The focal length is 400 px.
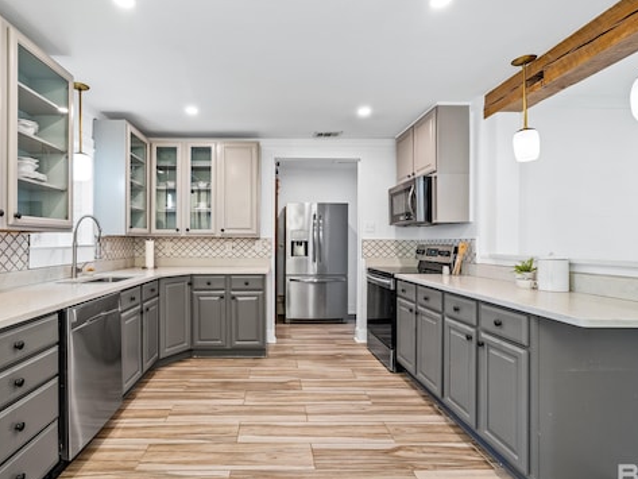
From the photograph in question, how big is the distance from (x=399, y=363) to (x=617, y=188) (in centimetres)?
226

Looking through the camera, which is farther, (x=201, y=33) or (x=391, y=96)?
(x=391, y=96)

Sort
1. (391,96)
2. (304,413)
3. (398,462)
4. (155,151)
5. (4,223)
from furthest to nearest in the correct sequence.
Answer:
1. (155,151)
2. (391,96)
3. (304,413)
4. (398,462)
5. (4,223)

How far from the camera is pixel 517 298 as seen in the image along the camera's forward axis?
7.05 ft

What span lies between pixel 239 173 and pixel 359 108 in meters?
1.46

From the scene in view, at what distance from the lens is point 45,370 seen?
1698 mm

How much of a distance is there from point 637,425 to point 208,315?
315 centimetres

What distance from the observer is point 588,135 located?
348 cm

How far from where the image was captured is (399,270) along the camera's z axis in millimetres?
4096

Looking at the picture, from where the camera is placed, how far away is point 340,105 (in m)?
3.59

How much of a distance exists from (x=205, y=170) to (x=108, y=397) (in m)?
2.64

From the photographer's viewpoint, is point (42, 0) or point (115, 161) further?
point (115, 161)

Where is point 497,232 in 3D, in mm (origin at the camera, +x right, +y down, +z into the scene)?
(1453, -58, 3477)

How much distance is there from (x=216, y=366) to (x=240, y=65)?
2.62m

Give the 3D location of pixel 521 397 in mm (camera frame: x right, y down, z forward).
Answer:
(929, 735, 1975)

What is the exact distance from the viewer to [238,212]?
14.1 feet

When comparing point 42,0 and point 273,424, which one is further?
point 273,424

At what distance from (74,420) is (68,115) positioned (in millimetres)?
1836

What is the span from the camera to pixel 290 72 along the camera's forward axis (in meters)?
2.83

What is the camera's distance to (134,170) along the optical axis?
3.94m

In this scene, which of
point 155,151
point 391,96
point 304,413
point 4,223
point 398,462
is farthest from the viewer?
point 155,151

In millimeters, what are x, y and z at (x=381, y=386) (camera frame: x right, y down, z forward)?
(485, 1190, 3305)

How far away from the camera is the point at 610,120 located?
11.4 ft
